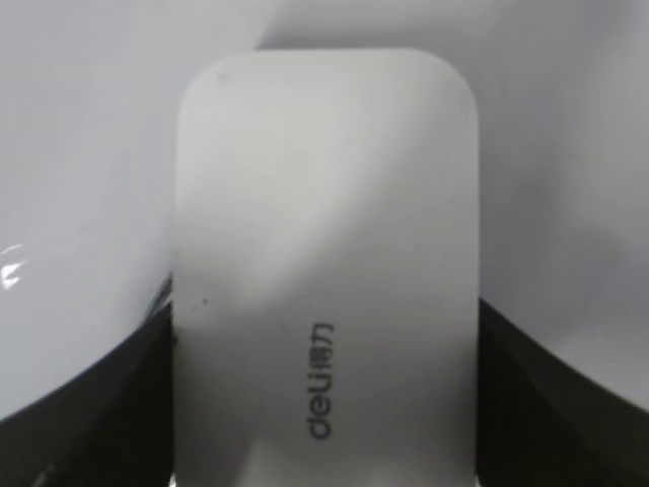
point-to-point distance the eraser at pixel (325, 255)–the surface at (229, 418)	0.037 m.
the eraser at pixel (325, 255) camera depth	0.097 m.
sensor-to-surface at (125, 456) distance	0.079 m.
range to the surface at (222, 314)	0.099 m.
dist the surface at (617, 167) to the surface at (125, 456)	0.135 m.
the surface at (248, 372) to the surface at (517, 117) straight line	0.099 m.
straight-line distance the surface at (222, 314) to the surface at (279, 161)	0.032 m.
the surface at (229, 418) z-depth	0.099 m.
